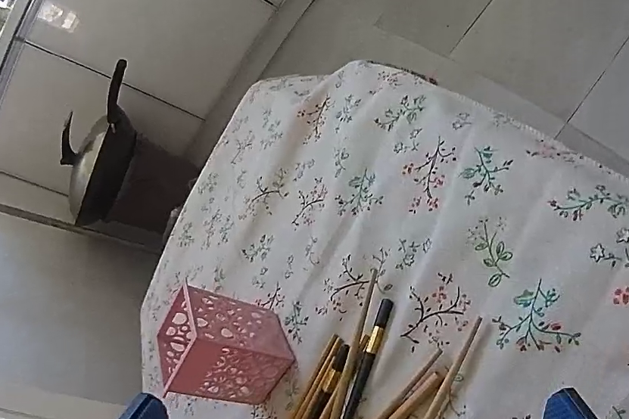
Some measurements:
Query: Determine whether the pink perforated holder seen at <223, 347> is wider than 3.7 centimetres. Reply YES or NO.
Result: YES.
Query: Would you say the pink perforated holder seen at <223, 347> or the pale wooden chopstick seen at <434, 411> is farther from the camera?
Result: The pink perforated holder.
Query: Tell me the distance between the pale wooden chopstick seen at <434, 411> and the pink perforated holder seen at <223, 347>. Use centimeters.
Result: 18.0 centimetres.
